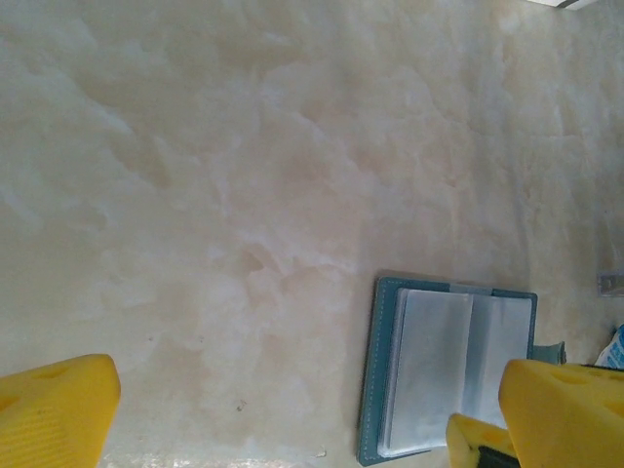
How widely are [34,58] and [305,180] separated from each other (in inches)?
4.66

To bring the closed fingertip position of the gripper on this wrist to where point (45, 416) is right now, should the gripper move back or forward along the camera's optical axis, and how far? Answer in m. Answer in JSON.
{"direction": "back", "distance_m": 0.024}

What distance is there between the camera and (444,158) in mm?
244

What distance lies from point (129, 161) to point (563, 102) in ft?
1.11

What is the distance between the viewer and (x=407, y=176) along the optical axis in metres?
0.23

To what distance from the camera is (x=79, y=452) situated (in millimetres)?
80

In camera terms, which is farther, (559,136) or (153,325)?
(559,136)

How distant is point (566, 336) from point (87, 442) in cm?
36.6

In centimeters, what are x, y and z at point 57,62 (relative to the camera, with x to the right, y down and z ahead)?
(-9.1, -6.4, 13.9)

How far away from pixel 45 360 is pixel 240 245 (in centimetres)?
8.6

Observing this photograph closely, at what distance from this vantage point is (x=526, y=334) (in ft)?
0.91

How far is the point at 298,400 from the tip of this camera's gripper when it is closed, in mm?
110

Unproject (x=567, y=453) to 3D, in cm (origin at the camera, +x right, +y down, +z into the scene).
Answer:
(4.9, 4.1, 7.1)

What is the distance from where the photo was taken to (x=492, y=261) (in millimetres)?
271

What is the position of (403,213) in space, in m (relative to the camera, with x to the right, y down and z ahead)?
(0.058, -0.014, 0.227)

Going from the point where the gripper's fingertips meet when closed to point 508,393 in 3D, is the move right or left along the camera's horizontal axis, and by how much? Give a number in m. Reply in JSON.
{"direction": "right", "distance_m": 0.048}

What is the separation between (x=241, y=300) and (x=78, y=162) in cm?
8.7

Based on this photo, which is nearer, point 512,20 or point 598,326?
point 512,20

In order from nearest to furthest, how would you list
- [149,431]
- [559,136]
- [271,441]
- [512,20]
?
[149,431], [271,441], [512,20], [559,136]

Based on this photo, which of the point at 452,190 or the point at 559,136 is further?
the point at 559,136

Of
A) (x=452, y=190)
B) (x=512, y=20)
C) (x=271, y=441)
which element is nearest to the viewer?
(x=271, y=441)

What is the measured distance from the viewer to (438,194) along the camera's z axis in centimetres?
24.2

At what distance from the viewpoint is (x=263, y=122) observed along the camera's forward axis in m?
0.18

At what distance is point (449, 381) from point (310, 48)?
0.21 meters

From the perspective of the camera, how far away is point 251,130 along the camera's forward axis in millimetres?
178

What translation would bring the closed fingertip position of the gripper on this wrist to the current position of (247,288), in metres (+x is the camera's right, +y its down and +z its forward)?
(-0.028, -0.011, 0.085)

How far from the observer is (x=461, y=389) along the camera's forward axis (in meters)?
0.24
